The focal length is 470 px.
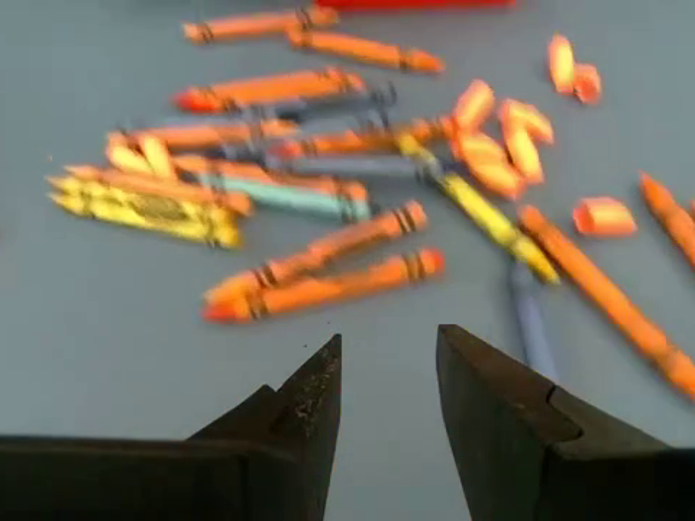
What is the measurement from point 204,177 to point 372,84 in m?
0.105

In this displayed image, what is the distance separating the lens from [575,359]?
161 mm

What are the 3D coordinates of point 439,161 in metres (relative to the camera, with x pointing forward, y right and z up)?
(0.206, 0.040, 0.043)

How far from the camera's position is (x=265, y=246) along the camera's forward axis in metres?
0.192

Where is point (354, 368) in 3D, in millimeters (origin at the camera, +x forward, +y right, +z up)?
(161, 2, -37)

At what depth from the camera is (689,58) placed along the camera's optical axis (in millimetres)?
256

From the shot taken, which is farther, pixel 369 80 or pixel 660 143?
pixel 369 80

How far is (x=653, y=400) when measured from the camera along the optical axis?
15.2cm

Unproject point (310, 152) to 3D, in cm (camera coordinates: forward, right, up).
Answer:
(21.8, -1.7, 5.0)

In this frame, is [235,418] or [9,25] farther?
[9,25]

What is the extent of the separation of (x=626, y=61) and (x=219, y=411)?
10.62 inches

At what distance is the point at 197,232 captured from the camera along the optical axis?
0.192m

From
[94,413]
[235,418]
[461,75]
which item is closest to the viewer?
[235,418]

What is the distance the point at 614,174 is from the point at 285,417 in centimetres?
20.2

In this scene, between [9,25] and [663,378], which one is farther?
[9,25]

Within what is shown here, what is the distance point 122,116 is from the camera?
0.796ft

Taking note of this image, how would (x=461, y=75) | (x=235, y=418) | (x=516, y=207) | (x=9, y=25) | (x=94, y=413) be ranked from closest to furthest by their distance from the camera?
(x=235, y=418) < (x=94, y=413) < (x=516, y=207) < (x=461, y=75) < (x=9, y=25)

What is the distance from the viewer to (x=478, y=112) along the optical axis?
0.227 m

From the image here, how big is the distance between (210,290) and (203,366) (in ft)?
0.103

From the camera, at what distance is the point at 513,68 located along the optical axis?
0.256m

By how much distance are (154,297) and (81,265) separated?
38 millimetres

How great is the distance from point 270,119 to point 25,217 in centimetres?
12.1

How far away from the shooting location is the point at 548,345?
0.159 metres
